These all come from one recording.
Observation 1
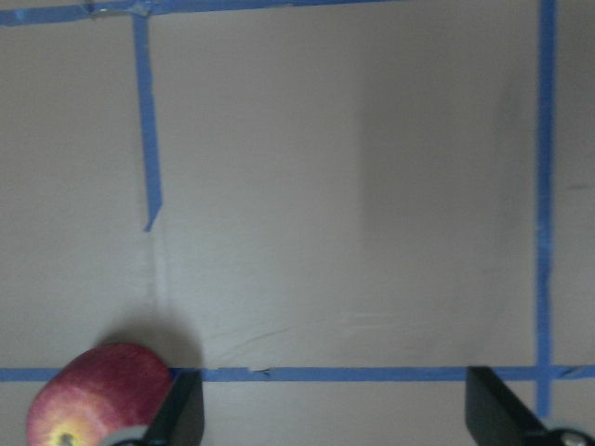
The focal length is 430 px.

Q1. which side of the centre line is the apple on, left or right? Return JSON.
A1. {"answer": "left"}

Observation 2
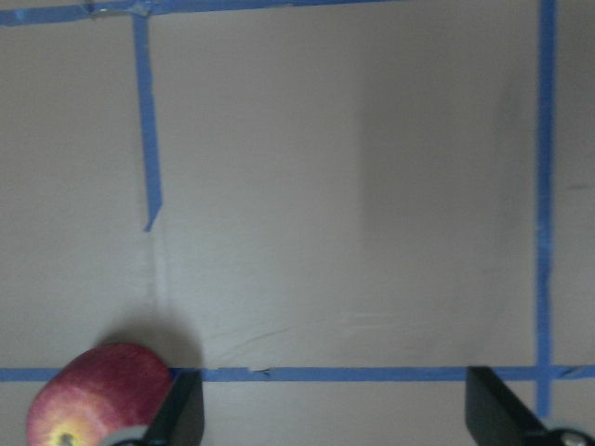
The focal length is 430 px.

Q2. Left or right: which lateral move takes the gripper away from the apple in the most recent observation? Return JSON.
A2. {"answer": "right"}

